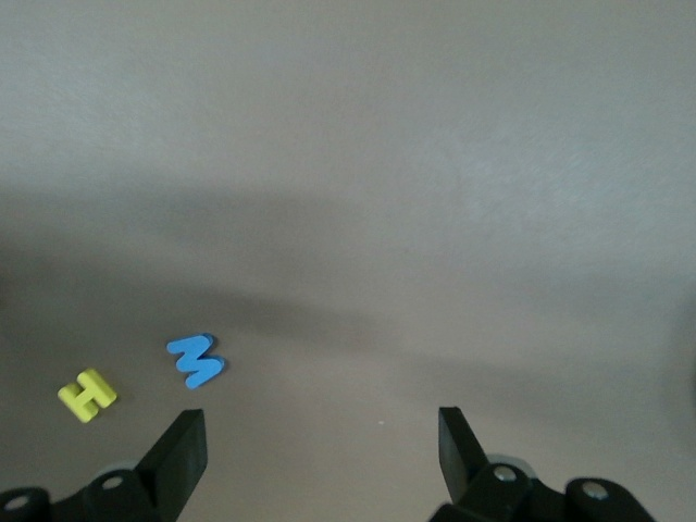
In the actual world, pixel x=297, y=143 is how far from pixel x=69, y=247 (cm)? Digits only. Answer: 18.2
From the camera's point of view, is pixel x=89, y=485 or pixel x=69, y=247 farther away? Answer: pixel x=69, y=247
Say the depth of pixel x=216, y=270. Answer in cm. Digits only. Answer: 30.1
How far is pixel x=384, y=407 from me, looking through this camera (cm)? Digits only. Answer: 31.4
I want to know how far pixel x=321, y=415 is from pixel x=312, y=98. Answer in cm. Digits only. Answer: 22.8
Depth of pixel x=321, y=415 from the viewer (cm)? Digits only. Answer: 31.7
Please estimate how far pixel x=216, y=270 lies from pixel x=384, y=407. Answer in cm. Digits only. Answer: 15.9
Estimate the distance between the camera and pixel x=312, y=98. Answer in cm. Digits only. Answer: 27.9
